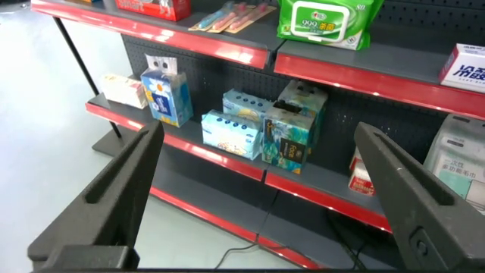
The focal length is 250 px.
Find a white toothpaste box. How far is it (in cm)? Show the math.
Location: (462, 74)
Edge pixels: (461, 88), (466, 45)
Size in the image = √((466 - 461)² + (88 - 45)²) = 43 px
Real size ≈ 7.1 cm
Distance from the camera = focal length × real size / size in the image = 250 × 7.1 / 43 = 41.3 cm
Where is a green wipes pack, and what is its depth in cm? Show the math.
Location: (323, 22)
Edge pixels: (279, 25), (369, 25)
Size in the image = 369 - 279 = 90 px
Real size ≈ 18.7 cm
Distance from the camera = focal length × real size / size in the image = 250 × 18.7 / 90 = 51.9 cm
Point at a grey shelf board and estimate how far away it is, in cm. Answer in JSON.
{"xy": [408, 52], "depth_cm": 52.8}
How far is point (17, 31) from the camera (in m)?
2.520
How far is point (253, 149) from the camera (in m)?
0.796
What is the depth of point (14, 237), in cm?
115.0
